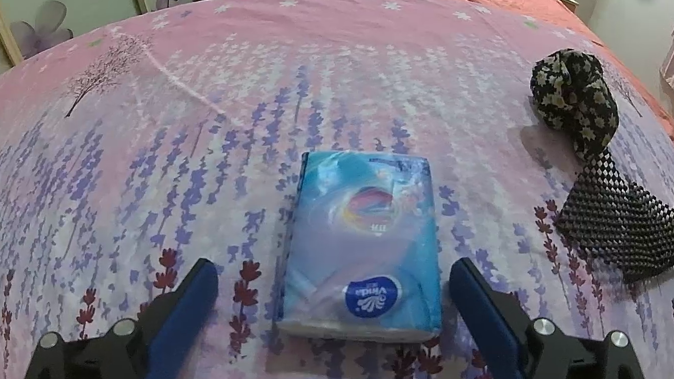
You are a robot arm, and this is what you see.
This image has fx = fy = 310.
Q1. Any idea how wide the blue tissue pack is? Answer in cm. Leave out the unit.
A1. 5.4

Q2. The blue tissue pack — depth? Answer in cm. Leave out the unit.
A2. 10.5

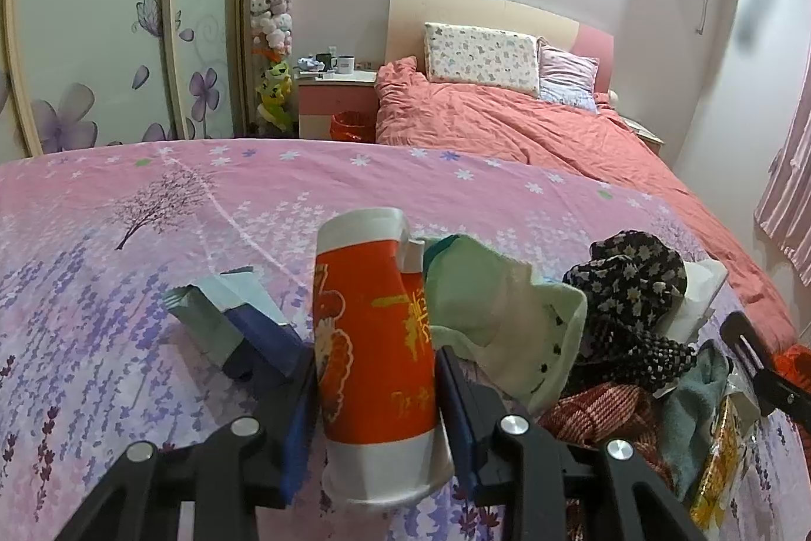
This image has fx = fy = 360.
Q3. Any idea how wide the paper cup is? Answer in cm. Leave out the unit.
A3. 3.5

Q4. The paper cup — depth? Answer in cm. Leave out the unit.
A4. 9.5

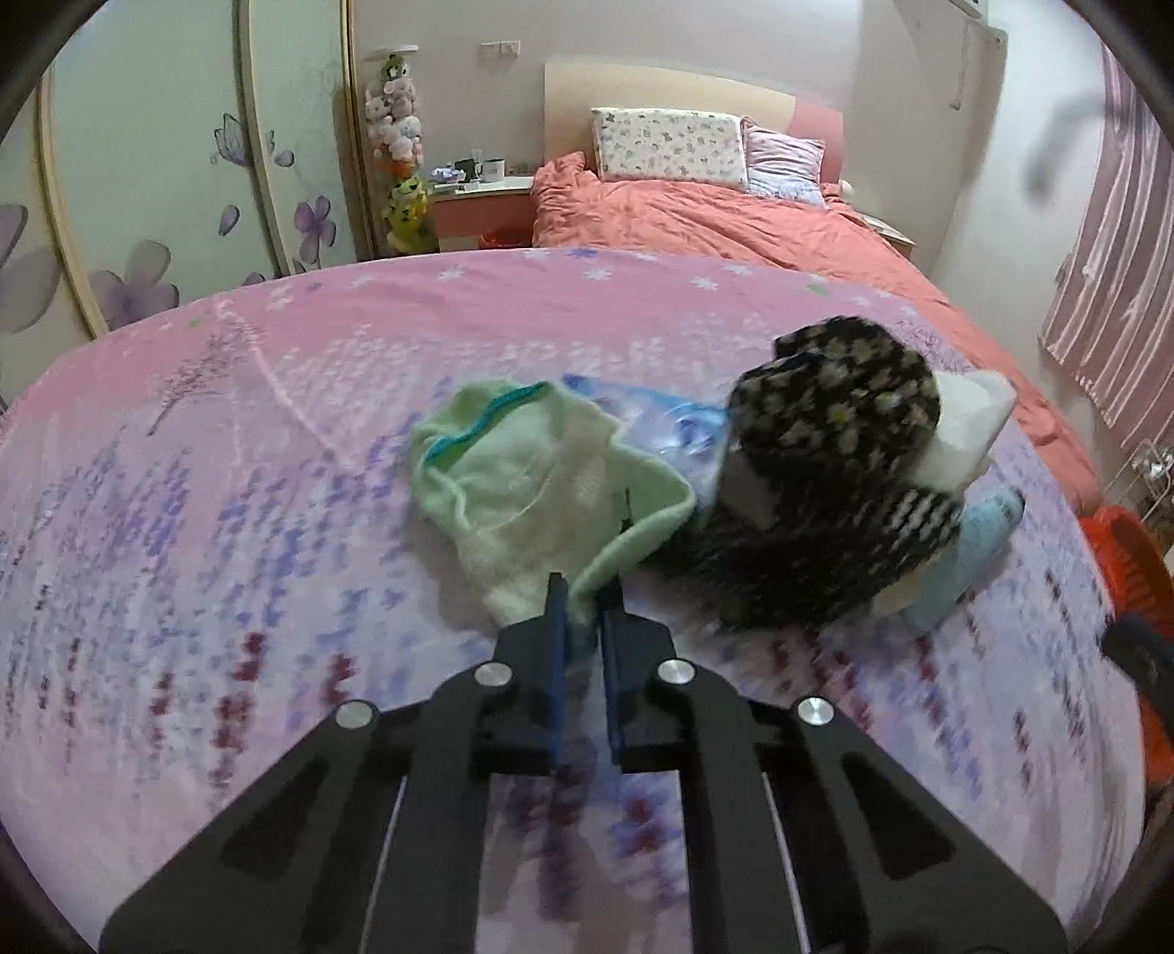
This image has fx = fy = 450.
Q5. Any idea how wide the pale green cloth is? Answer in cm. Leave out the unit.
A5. 6.5

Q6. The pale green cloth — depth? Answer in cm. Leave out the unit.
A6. 13.4

